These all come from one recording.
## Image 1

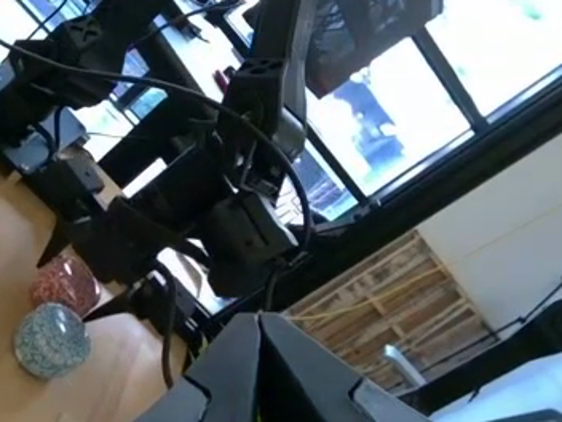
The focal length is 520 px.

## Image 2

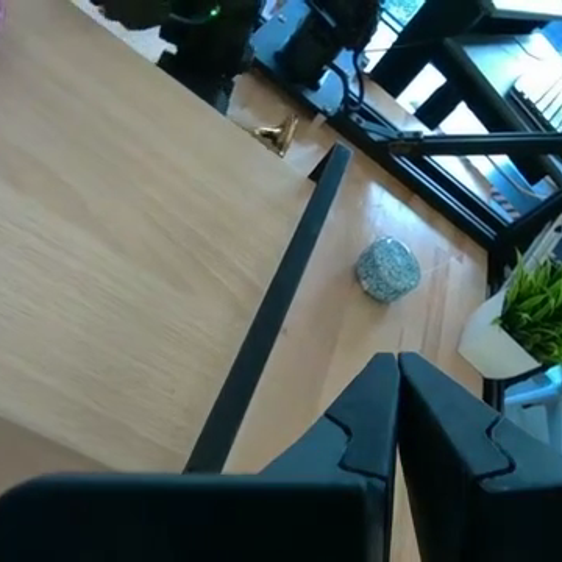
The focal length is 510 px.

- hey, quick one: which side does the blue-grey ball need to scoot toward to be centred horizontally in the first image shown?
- right
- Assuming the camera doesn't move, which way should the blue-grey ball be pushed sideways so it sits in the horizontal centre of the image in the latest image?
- left
